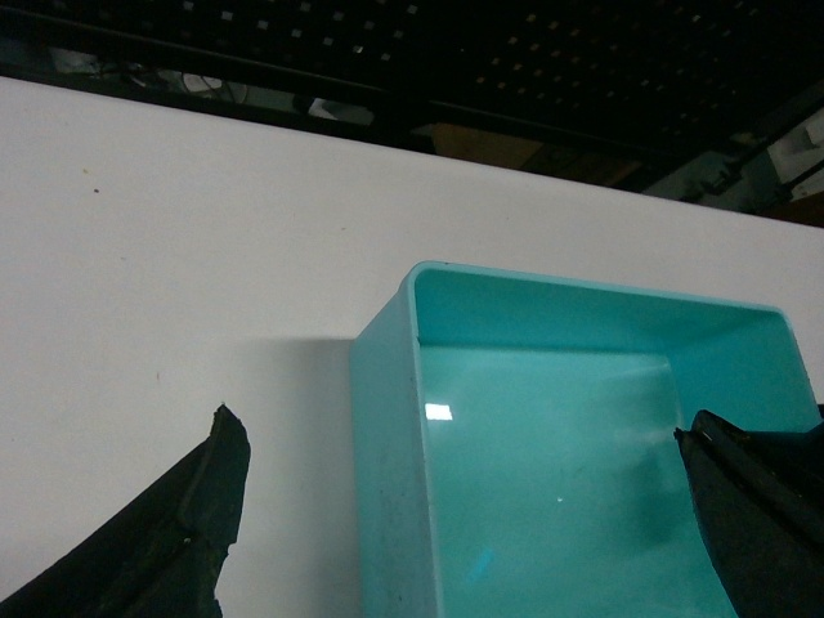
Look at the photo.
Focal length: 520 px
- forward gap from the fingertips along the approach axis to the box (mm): 209
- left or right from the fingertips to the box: right
